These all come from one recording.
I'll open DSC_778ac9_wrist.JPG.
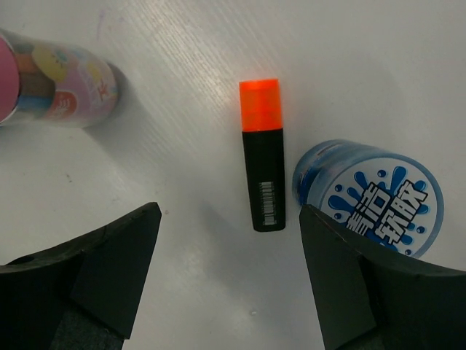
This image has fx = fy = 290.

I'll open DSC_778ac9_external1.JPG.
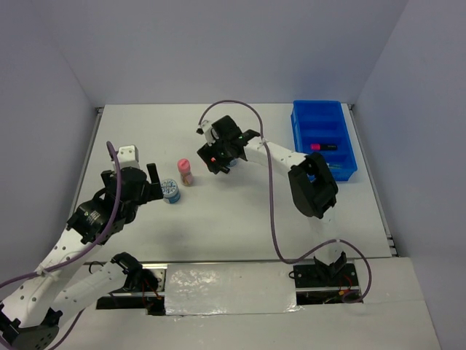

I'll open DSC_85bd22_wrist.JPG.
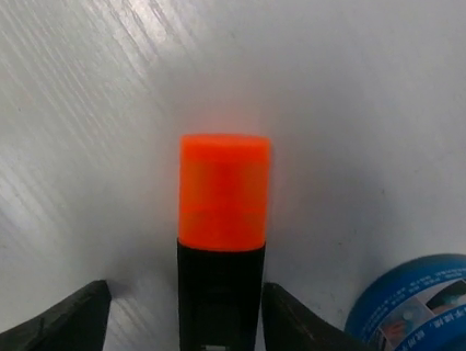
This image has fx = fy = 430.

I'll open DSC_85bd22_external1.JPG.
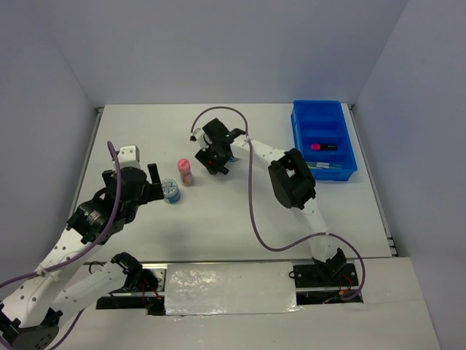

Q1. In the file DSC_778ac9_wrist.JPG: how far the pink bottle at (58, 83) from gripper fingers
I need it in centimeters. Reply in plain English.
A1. Approximately 10.2 cm.

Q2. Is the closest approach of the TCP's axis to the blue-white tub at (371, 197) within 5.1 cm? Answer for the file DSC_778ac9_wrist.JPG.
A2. no

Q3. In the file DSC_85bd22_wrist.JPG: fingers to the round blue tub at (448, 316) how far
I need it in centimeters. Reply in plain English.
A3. 8.1 cm.

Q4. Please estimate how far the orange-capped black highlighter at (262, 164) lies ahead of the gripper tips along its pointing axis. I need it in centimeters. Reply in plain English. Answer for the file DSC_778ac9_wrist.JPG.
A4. I'd say 4.6 cm.

